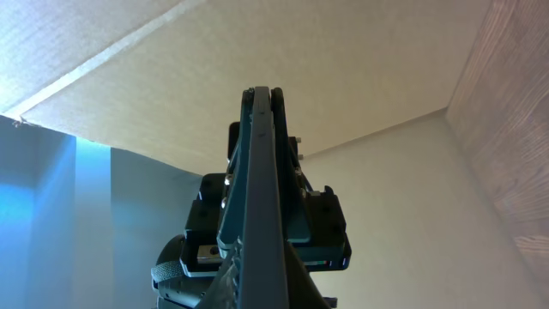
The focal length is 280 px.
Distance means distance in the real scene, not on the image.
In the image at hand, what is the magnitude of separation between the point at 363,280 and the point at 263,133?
0.848 m

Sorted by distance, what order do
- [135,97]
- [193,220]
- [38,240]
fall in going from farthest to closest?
1. [38,240]
2. [135,97]
3. [193,220]

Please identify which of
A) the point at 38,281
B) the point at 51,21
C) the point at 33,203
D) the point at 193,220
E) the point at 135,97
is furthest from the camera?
the point at 33,203

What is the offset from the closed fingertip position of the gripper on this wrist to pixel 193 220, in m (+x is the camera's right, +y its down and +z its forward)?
(-0.051, 0.009, 0.088)

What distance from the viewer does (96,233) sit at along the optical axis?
2382mm

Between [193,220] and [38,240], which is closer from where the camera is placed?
[193,220]

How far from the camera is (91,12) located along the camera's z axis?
318 mm

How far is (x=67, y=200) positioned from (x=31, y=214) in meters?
0.470

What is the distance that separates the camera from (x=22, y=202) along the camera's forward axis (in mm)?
2479

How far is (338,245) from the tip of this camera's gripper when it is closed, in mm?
70

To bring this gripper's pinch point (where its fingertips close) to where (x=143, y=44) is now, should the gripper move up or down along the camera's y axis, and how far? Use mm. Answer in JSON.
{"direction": "up", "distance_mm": 183}

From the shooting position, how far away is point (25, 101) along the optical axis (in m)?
0.424

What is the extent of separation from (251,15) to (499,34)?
0.427 m

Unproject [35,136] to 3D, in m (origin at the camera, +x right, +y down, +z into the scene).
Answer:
(-2.366, -0.173, 2.760)

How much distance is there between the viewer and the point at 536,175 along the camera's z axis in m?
0.517

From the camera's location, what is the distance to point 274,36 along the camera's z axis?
1.351 ft

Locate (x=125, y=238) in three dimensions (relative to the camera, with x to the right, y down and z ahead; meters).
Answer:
(-1.361, 0.789, 2.575)

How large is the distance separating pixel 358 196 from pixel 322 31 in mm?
609

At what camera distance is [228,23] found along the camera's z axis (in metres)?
0.374

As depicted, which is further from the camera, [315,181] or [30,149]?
[30,149]

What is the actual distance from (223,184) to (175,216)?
314.9 cm

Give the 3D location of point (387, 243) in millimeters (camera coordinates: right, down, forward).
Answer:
(343, 268, 826)

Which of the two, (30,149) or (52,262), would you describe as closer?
(52,262)

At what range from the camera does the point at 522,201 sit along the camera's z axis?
23.54 inches

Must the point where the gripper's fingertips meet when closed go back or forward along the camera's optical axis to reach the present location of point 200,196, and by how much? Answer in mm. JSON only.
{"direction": "forward", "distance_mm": 104}

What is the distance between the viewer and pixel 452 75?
633 mm

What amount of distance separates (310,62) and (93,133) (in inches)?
17.24
